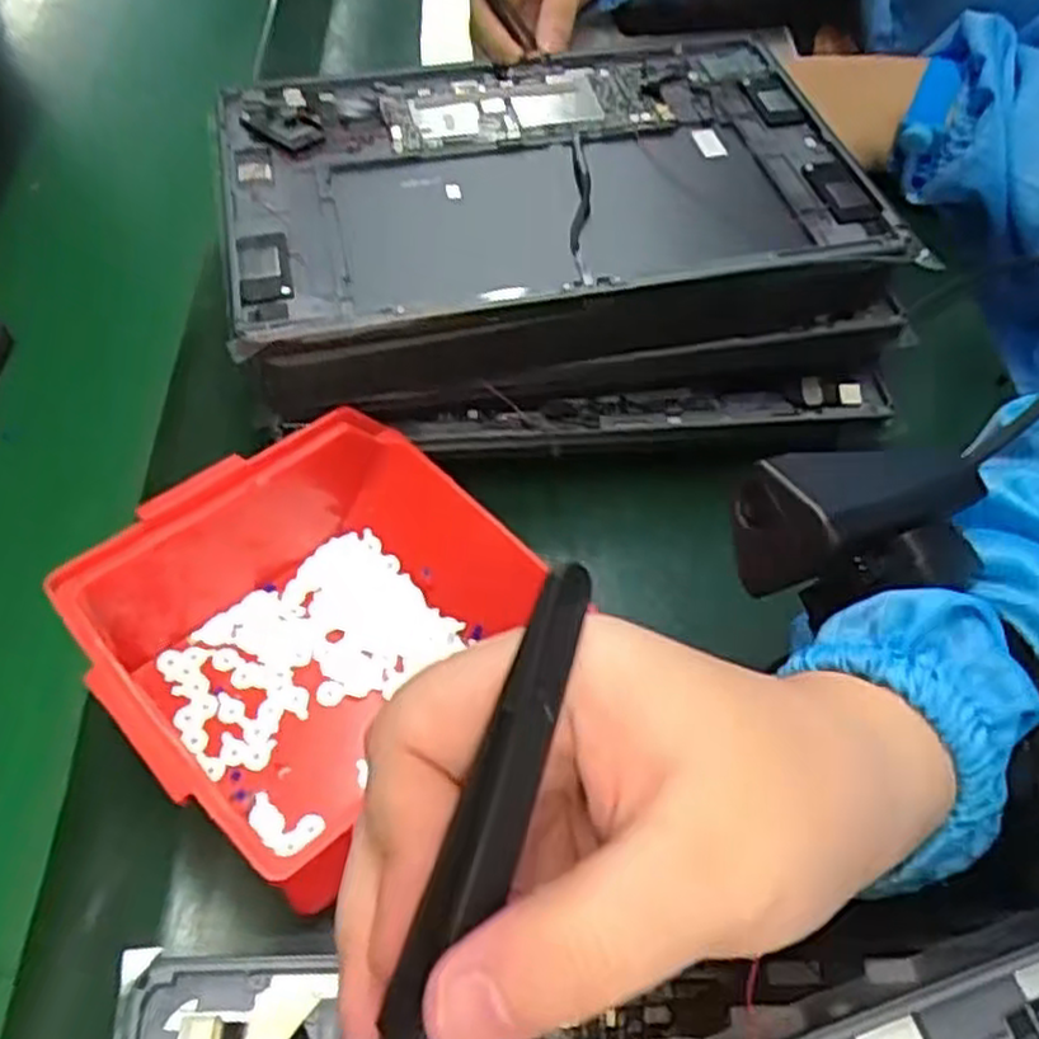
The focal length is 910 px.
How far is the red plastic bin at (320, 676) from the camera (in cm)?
30.2
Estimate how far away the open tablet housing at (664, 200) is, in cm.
37.1
